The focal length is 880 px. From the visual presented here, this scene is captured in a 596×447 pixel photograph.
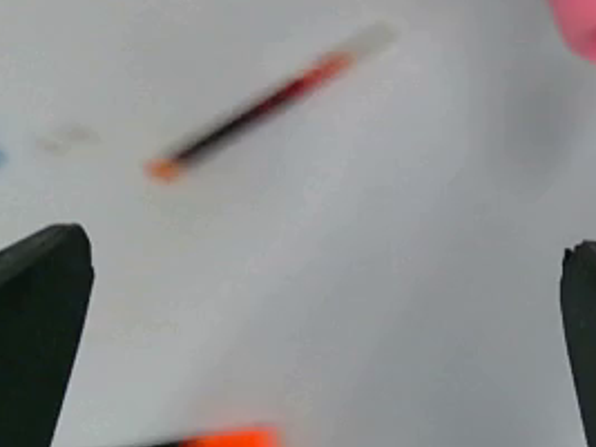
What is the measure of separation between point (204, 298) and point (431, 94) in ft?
0.498

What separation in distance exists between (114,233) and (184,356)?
0.065 meters

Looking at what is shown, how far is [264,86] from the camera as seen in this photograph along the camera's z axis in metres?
0.436

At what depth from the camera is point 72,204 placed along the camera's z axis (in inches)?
16.23

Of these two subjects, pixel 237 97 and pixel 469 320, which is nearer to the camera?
pixel 469 320

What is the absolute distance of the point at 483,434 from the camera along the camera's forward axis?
38.8 cm

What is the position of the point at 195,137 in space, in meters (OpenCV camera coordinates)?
(-0.049, -0.042, 0.425)

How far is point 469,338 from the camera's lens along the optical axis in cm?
40.1

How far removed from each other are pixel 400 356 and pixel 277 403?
2.29 inches

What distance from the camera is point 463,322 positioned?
1.324 feet

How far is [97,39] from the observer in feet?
1.444

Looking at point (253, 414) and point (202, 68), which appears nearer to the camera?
point (253, 414)

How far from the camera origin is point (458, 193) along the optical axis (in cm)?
42.3

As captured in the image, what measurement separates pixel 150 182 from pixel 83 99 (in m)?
0.055

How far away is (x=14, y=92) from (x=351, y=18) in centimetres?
17.1

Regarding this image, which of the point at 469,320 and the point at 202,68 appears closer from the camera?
the point at 469,320

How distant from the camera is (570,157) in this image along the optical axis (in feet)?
1.417

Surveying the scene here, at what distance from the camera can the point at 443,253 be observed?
16.27 inches

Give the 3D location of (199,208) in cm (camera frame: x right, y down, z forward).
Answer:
(-4.5, -0.7, 41.5)

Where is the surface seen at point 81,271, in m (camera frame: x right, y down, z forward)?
(-0.037, 0.008, 0.155)

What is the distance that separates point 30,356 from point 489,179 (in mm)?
326
